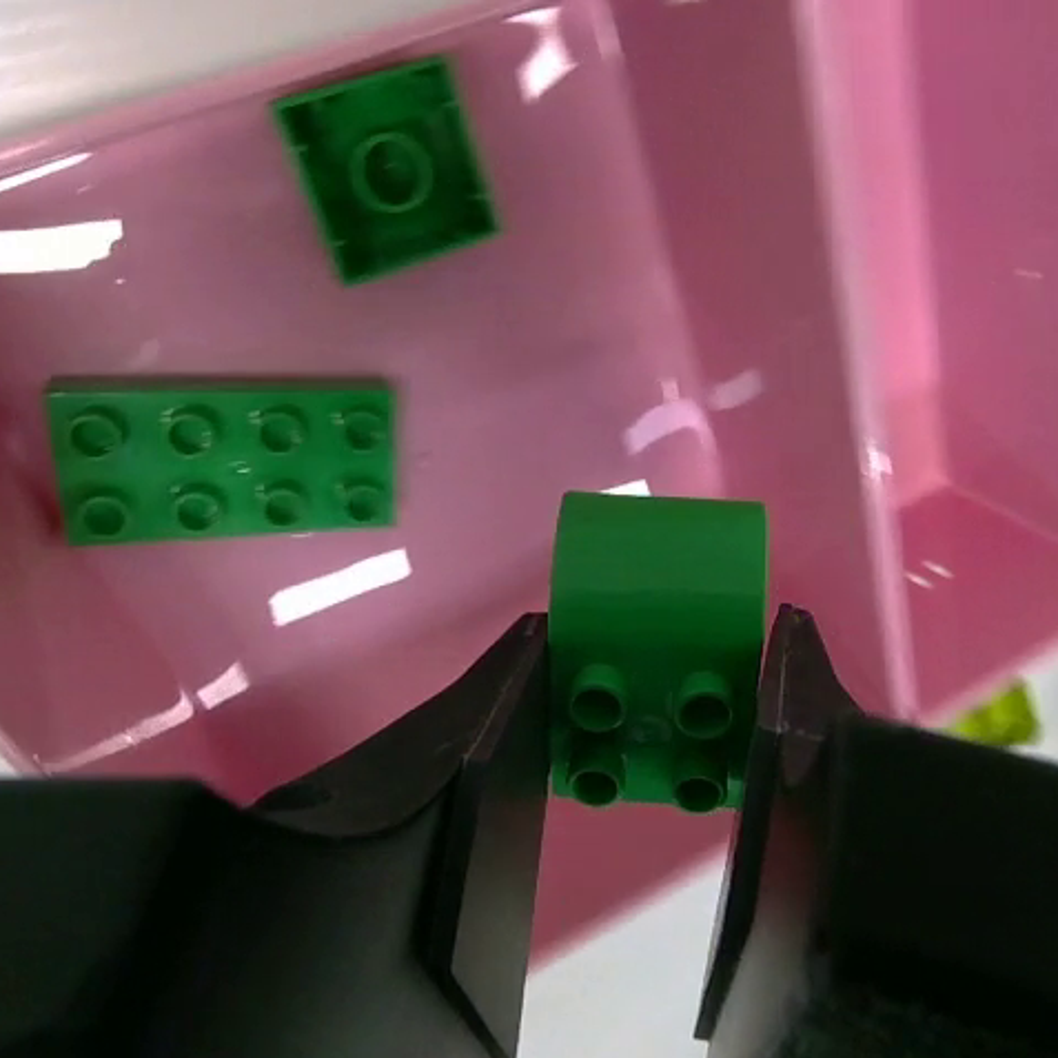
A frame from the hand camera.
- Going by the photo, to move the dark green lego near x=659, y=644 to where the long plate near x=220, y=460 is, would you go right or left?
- Left
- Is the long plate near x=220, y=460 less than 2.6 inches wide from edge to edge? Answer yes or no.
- Yes
